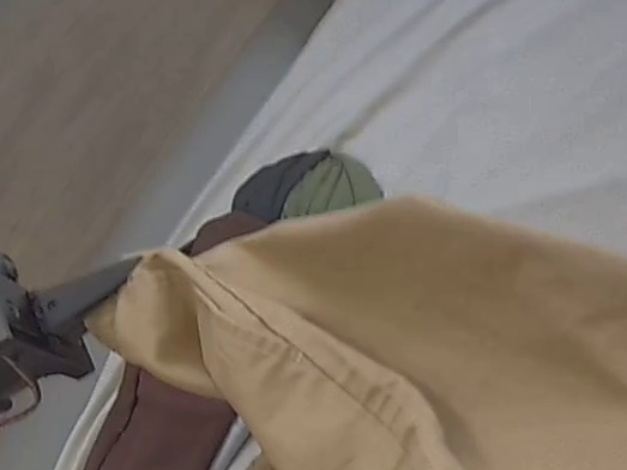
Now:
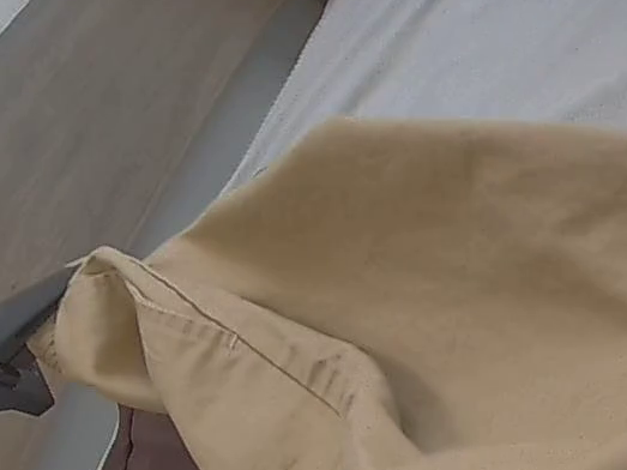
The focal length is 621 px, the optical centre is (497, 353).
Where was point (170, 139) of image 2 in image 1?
[179, 100]
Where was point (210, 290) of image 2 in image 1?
[273, 306]
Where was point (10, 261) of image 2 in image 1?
[12, 203]
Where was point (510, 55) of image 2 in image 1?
[531, 115]
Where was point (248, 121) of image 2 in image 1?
[254, 91]
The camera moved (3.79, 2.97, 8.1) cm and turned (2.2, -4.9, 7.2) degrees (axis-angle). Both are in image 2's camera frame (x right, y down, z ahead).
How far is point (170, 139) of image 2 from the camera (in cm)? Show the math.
Same point in image 1: (179, 100)
Lens distortion: too large to triangulate
Depth: about 99.1 cm
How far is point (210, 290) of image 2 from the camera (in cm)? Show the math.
Same point in image 1: (273, 306)
Lens distortion: too large to triangulate
Depth: about 26.5 cm
